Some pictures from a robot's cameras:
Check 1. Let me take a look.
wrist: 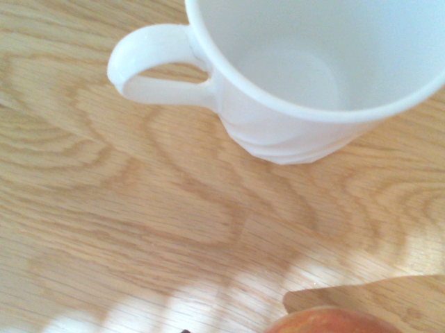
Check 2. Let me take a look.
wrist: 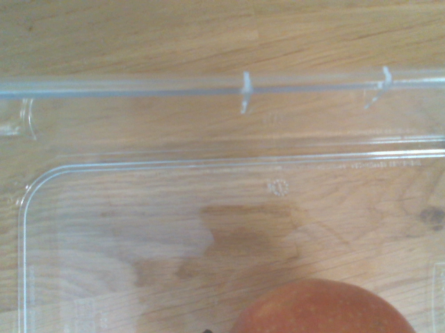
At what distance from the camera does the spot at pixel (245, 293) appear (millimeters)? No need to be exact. 206 mm.
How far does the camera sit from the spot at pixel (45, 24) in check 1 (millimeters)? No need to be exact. 183 mm.
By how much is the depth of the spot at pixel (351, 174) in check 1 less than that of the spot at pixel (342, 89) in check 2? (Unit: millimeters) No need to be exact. 41 mm.
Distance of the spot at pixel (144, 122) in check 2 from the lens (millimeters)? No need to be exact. 210 mm.
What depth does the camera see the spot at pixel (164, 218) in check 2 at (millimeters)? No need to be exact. 206 mm.
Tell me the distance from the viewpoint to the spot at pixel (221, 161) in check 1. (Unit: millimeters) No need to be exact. 177 mm.
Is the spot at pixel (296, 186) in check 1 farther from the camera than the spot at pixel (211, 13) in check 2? No.
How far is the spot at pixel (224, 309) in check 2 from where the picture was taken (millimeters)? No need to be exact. 205 mm.
